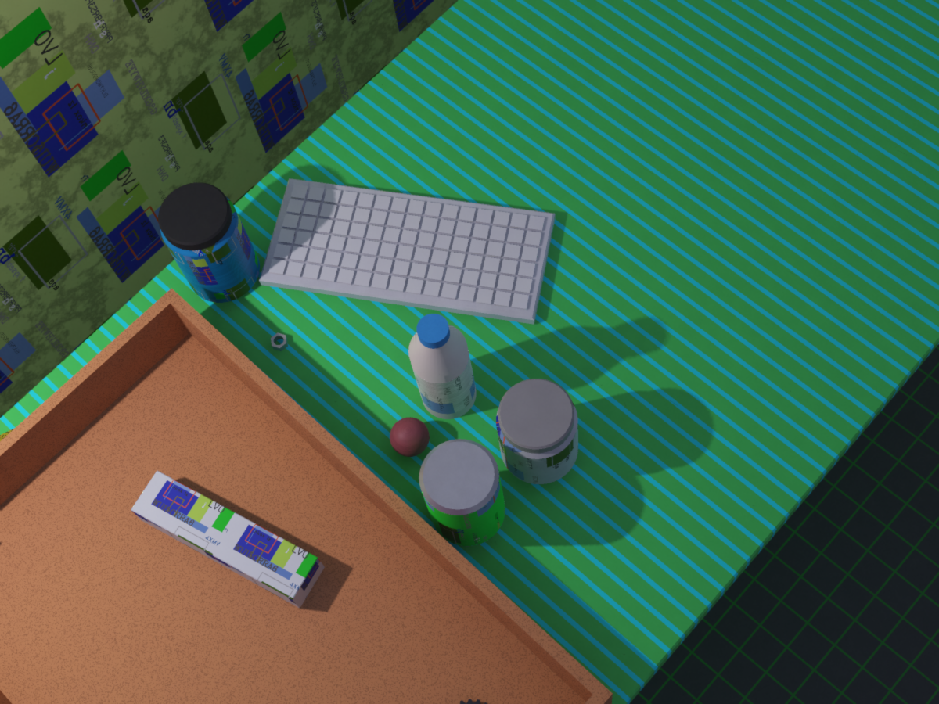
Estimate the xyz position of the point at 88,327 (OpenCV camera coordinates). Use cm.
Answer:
(-57.7, -3.7, 201.6)

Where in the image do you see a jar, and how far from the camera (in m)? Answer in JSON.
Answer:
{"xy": [208, 242], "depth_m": 1.330}

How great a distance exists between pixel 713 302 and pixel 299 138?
3.126 ft

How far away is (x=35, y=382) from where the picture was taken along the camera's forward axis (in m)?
2.00

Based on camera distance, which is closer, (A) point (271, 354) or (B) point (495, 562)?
(B) point (495, 562)

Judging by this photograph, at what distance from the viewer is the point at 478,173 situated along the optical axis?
58.47 inches

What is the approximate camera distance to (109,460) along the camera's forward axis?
137.3 cm

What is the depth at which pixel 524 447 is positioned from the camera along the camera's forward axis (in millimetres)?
1242

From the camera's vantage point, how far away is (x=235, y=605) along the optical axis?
51.13 inches

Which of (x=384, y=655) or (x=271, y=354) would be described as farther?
(x=271, y=354)

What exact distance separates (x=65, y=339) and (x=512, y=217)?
0.86m

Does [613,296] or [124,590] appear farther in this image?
[613,296]

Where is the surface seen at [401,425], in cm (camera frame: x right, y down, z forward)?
(-6.7, 7.3, 132.7)

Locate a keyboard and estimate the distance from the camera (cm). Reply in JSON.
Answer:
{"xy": [409, 250], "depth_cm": 143.2}

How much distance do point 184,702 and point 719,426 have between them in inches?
23.10

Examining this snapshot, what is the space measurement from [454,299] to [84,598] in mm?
479

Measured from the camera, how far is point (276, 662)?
1273 mm

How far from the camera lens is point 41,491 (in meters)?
1.36

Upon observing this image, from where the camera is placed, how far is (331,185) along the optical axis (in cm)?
147.7
